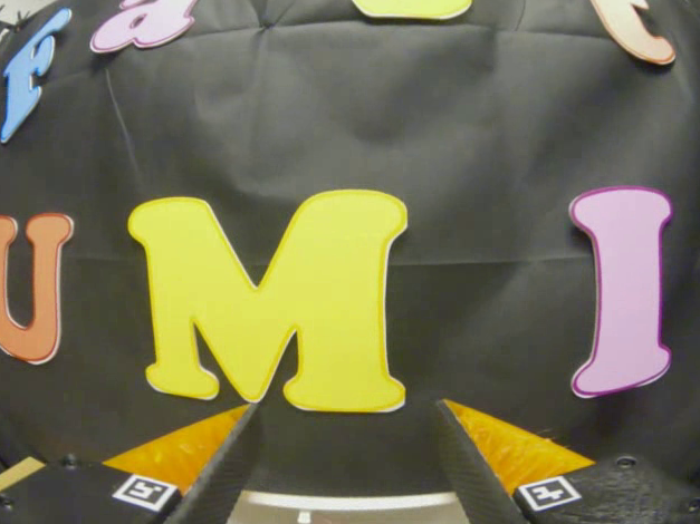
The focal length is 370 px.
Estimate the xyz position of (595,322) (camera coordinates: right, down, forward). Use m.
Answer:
(0.297, 0.086, 0.352)

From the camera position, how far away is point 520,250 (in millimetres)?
380

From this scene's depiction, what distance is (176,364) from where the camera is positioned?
41.2cm

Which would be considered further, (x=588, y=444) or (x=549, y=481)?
(x=588, y=444)

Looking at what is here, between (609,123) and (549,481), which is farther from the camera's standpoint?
(609,123)

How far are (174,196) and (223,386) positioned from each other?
279 millimetres

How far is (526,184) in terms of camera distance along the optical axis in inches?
15.00

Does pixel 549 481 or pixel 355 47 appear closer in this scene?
pixel 549 481

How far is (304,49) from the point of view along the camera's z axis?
40.1 centimetres

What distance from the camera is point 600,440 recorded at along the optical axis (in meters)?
0.37

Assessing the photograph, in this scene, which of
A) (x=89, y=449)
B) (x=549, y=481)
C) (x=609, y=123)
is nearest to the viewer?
(x=549, y=481)

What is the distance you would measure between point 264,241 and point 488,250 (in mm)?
256

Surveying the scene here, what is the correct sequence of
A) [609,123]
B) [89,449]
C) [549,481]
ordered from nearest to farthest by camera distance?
1. [549,481]
2. [609,123]
3. [89,449]

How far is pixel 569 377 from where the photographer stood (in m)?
0.36

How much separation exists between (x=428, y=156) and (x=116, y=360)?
524 millimetres

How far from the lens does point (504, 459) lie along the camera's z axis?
0.301 ft

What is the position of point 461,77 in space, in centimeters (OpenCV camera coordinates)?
(14.5, -27.1, 38.9)

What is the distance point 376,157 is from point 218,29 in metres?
0.35

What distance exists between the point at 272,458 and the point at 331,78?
0.58m

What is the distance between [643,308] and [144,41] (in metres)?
0.86

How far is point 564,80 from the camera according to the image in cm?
36.5

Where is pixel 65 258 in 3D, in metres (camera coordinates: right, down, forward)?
(-0.435, -0.002, 0.416)

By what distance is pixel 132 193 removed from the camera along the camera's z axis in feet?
1.34
